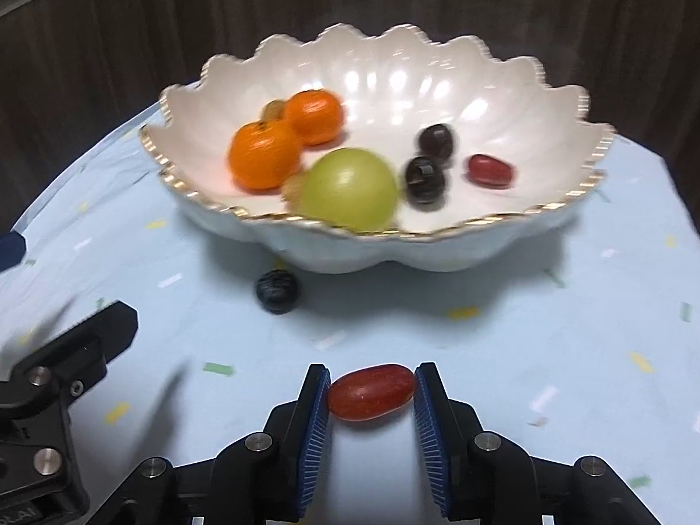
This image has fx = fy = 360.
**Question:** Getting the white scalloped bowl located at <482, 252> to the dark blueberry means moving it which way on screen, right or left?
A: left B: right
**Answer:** A

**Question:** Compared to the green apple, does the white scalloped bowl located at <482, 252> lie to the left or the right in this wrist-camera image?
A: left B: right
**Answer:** B

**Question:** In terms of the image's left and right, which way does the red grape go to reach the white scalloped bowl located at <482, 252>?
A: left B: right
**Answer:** B

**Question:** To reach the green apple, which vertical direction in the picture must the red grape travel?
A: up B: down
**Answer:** A

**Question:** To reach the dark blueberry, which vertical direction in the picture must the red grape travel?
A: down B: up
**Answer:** B

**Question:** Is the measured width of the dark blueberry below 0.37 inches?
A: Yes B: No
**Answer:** B

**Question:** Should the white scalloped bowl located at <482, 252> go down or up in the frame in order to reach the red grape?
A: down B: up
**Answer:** A

